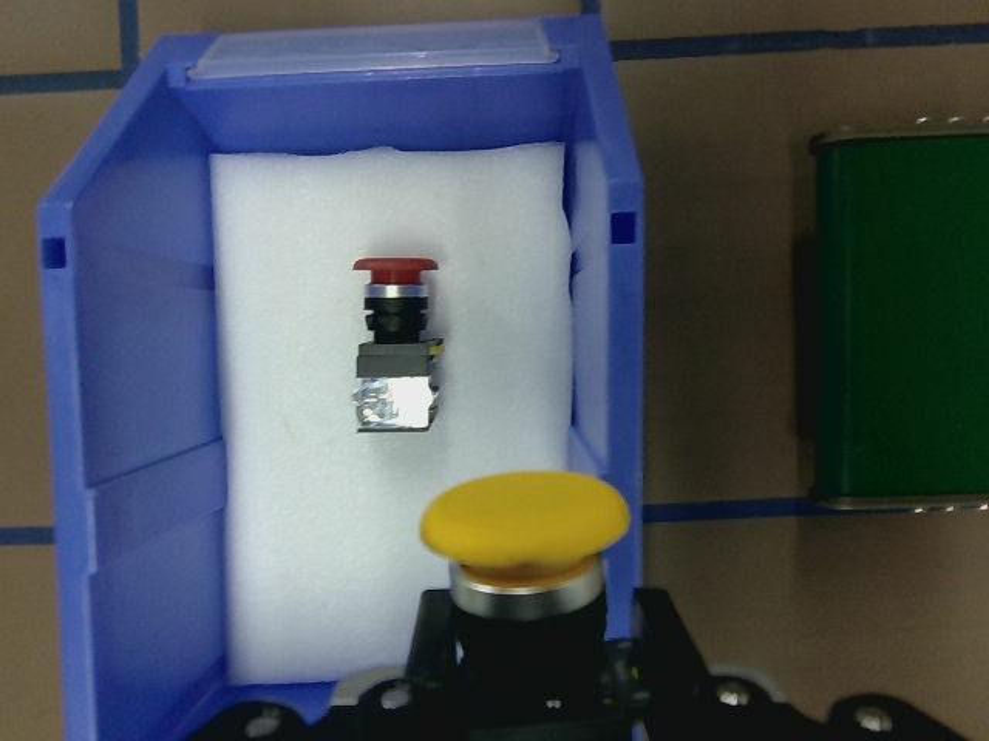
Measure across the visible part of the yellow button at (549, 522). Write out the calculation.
Real span ≈ 4.5 cm
Edges: (420, 529), (629, 518)
Span in the image = √((629 − 420)² + (529 − 518)²) = 209 px
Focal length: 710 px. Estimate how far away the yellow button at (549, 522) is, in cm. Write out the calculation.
Distance = focal length × real span / span in the image = 710 × 4.5 / 209 = 15.3 cm
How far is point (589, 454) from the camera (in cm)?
28.2
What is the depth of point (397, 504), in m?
0.342
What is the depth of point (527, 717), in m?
0.131
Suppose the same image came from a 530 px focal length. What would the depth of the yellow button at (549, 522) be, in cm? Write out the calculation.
Distance = focal length × real span / span in the image = 530 × 4.5 / 209 = 11.4 cm
